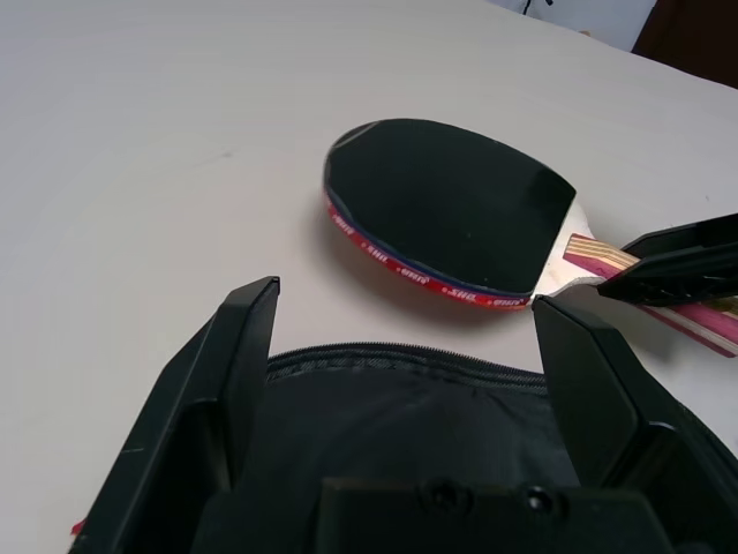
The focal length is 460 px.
- Depth estimate for point (517, 317), please. (Unit: centimetres)
- 27.7 cm
- Report the depth value at point (429, 271). (Unit: centimetres)
- 22.9 cm
- distance from camera to point (617, 272) (centimetres)?
- 25.4 cm
- Give the depth of point (650, 282) relative to the camera. (Unit: centimetres)
- 23.0 cm
- Which is the more faraway one, point (678, 299) or point (582, 249)?
- Point (582, 249)
- Checking: how far is point (593, 261) from my camera right now (centimetres)?
- 25.9 cm
- Judging from the image, how far is point (650, 282) from point (678, 299) (centimetres)?
- 1.5 cm
